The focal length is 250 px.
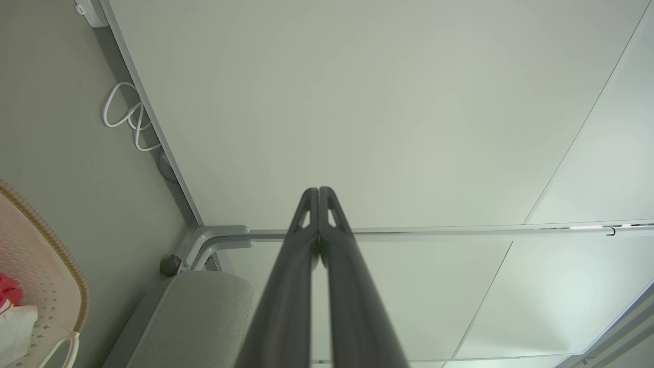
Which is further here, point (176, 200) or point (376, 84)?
point (176, 200)

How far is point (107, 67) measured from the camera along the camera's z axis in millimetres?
601

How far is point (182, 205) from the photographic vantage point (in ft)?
2.961

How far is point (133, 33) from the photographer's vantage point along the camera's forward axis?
547 millimetres

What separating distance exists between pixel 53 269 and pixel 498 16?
94.3 centimetres

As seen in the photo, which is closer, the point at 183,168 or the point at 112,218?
the point at 112,218

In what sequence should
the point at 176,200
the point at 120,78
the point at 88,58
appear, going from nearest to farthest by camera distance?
the point at 88,58 → the point at 120,78 → the point at 176,200

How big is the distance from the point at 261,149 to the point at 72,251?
479mm

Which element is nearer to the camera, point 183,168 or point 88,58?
point 88,58

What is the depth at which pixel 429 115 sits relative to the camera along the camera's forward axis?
66.4 centimetres

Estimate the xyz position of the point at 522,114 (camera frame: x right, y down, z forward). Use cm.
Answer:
(52.3, -16.4, 65.5)

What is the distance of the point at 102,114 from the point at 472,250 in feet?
3.999

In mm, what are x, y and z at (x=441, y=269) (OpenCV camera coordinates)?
(458, 376, 994)

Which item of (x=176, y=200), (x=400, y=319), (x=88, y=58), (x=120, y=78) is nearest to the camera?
(x=88, y=58)

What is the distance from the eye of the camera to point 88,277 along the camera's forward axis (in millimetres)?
529

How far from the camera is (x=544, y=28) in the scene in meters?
0.537

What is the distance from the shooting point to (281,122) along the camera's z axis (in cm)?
67.8

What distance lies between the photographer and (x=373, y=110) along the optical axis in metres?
0.658

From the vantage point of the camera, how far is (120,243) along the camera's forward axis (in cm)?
62.7

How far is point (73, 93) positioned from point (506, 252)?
138.0cm

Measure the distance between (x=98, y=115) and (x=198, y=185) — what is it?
31.8 cm

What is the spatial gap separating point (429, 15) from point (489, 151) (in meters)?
0.417

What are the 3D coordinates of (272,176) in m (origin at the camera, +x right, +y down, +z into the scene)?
(-0.173, 0.002, 0.782)
